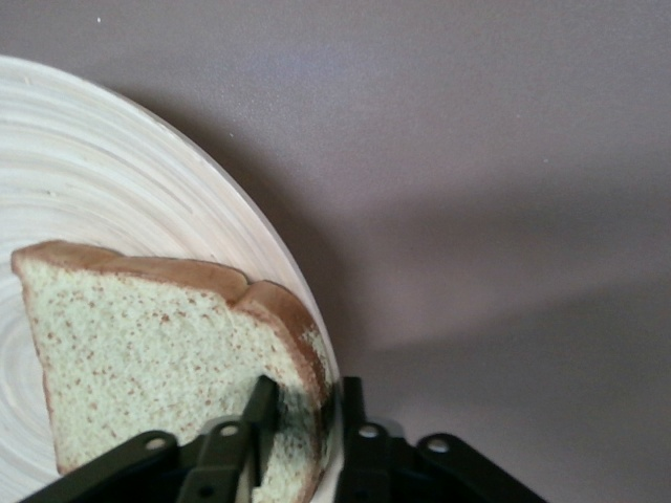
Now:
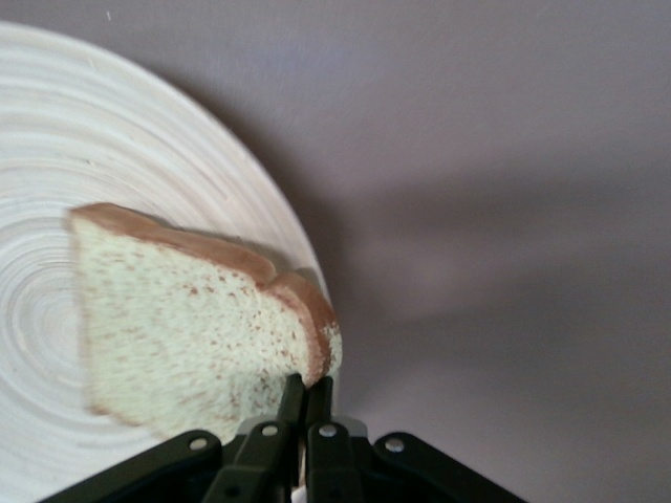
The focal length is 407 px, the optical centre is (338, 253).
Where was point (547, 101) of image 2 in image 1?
[626, 77]
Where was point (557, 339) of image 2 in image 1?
[653, 375]
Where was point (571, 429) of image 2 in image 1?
out of view
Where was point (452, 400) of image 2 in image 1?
[517, 452]
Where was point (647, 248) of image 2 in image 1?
out of view
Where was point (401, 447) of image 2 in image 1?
on the gripper
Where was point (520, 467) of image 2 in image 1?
out of view
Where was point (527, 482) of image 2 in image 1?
out of view
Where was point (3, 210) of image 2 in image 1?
out of view
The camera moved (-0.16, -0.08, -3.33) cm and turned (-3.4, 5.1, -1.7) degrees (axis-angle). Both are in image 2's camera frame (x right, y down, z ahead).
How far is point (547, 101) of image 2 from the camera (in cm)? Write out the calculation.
Same point in image 1: (626, 77)
Lens distortion: small
Corrected for the turn = (626, 77) rotated by (3.4, -5.1, 1.7) degrees = (586, 67)
Disparity in x = 586 - 547 = 39 px
Pixels from centre = 586 - 338 = 248 px
Depth = (focal length × move right - pixels from centre × move ahead) / disparity = (407 × (-0.16) - 248 × (-3.33)) / 39 = (-65.12 - (-825.84)) / 39 = 760.72 / 39 = 19.5 cm
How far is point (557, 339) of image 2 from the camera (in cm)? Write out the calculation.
Same point in image 1: (653, 375)
Lens distortion: small
Corrected for the turn = (653, 375) rotated by (3.4, -5.1, 1.7) degrees = (591, 351)
Disparity in x = 591 - 557 = 34 px
Pixels from centre = 591 - 338 = 253 px
Depth = (focal length × move right - pixels from centre × move ahead) / disparity = (407 × (-0.16) - 253 × (-3.33)) / 34 = (-65.12 - (-842.49)) / 34 = 777.37 / 34 = 22.9 cm
